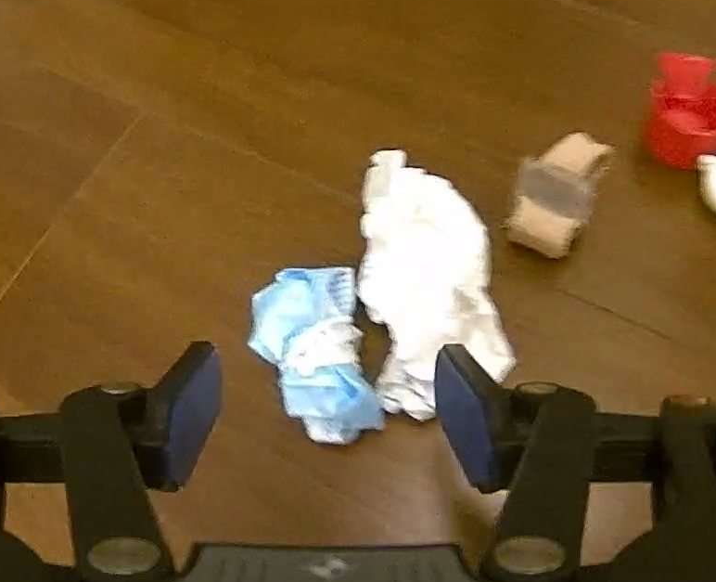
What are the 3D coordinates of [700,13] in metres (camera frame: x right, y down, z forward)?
(0.160, -0.124, 0.277)

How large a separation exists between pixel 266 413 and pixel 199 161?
0.107 m

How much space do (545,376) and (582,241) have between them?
2.08 inches

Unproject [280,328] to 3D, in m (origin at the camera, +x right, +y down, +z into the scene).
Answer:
(-0.024, 0.012, 0.220)

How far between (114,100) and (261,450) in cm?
16.9

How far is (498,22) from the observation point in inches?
11.29

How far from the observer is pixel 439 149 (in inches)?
10.39

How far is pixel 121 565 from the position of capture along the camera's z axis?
64 millimetres

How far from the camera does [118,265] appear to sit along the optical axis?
0.259 meters

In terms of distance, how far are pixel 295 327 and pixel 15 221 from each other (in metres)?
0.141

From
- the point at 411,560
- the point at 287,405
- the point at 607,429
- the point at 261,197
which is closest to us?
the point at 411,560

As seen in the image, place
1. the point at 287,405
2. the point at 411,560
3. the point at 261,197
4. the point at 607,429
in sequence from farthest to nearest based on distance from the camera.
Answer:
1. the point at 261,197
2. the point at 287,405
3. the point at 607,429
4. the point at 411,560

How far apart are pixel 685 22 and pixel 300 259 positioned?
0.663 feet

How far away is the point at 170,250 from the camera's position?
0.848ft

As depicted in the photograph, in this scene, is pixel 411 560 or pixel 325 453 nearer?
pixel 411 560

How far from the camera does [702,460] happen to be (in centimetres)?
8.0

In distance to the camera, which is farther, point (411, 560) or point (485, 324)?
point (485, 324)

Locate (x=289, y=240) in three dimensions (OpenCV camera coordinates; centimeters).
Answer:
(-2.5, -1.8, 25.5)

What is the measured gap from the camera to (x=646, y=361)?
0.225m

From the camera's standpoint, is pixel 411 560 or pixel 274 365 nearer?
pixel 411 560

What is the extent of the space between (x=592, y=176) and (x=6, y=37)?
29.4 cm

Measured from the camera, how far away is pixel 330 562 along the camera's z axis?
0.067 metres

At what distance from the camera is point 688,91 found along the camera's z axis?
239mm
